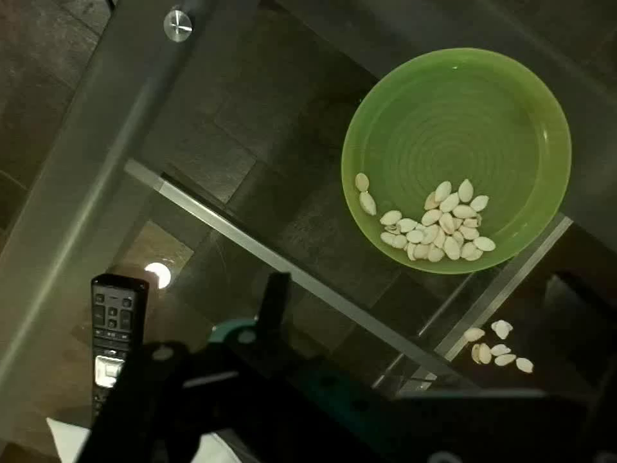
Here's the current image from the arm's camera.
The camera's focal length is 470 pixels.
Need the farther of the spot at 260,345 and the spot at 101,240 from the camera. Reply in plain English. That's the spot at 101,240.
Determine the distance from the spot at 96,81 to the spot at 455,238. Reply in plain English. Somewhere around 35.6 cm.
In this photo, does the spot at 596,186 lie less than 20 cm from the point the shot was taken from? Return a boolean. false
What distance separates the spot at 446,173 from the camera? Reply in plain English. It's 40.7 cm away.
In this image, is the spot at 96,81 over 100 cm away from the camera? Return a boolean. false
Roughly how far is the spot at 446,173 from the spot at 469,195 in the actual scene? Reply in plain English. It comes to 2.7 cm.
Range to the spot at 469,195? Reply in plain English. It's about 40.4 cm away.
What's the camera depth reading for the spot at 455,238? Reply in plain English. Estimated at 41.5 cm.
